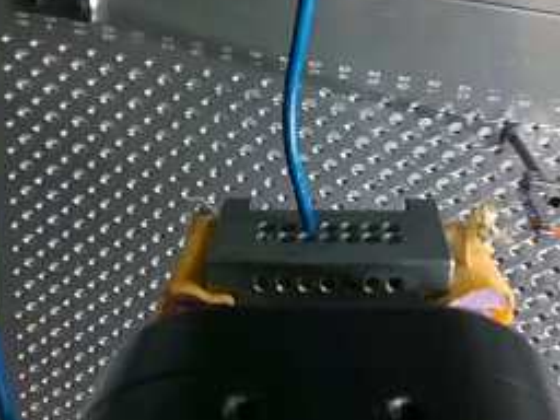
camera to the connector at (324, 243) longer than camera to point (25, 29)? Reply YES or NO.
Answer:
NO
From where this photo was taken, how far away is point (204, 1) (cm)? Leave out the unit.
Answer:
42.9
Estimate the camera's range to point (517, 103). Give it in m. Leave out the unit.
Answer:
0.421
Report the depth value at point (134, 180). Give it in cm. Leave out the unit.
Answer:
49.0
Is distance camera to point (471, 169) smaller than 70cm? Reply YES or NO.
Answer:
YES
